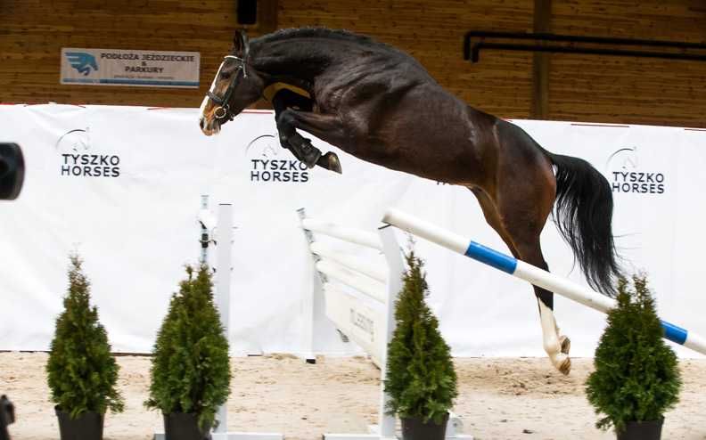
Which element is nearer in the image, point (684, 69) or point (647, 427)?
point (647, 427)

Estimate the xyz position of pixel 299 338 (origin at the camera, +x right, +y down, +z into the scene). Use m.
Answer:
(-0.37, 0.81, 12.59)

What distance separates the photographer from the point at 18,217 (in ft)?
40.0

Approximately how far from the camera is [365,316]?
29.8 feet

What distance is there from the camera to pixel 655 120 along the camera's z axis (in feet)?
77.0

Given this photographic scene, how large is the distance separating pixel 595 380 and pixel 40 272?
5513 mm

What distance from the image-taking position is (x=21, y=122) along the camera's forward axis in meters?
12.3

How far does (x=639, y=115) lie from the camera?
2348 cm

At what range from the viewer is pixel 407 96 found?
9102mm

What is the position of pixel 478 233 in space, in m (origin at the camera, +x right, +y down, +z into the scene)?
(0.88, 0.10, 12.87)

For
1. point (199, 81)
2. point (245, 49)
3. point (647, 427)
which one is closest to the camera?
point (647, 427)

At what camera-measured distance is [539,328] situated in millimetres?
13117

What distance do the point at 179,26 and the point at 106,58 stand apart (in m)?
0.96

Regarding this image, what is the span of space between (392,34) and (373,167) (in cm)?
957

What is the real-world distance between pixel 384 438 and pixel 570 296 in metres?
1.14

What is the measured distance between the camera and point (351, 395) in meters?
10.5

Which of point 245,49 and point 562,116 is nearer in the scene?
point 245,49

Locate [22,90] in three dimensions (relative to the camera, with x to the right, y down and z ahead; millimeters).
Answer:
(-3889, -1527, 21484)

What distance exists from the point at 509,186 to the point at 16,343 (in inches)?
161

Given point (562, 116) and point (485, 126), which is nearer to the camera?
point (485, 126)

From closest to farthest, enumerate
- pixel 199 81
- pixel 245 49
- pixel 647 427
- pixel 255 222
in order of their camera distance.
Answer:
1. pixel 647 427
2. pixel 245 49
3. pixel 255 222
4. pixel 199 81

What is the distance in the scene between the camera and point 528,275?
7.29 metres

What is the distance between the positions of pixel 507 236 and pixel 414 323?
2.80 m
